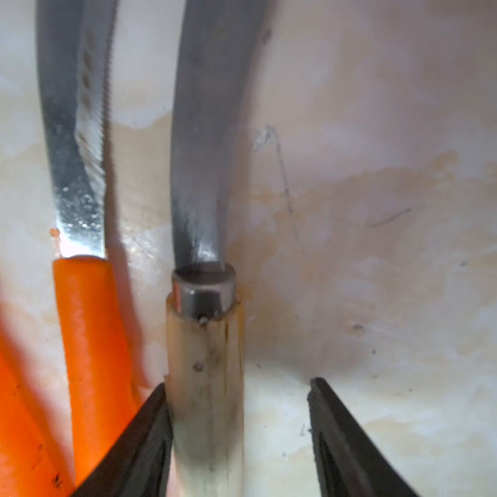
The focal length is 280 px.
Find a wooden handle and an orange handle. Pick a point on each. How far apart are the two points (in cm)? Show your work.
Wooden handle: at (206, 347), depth ≈ 7.1 cm
Orange handle: at (104, 404), depth ≈ 9.0 cm
Offset across the image ≈ 4.3 cm
Depth offset = 9.0 - 7.1 = 1.9 cm
Total distance = √(offset across the image² + depth offset²) = √(4.3² + 1.9²) = 4.7 cm
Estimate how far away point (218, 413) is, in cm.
7.7
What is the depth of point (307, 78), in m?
0.067
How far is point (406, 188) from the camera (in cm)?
7.7
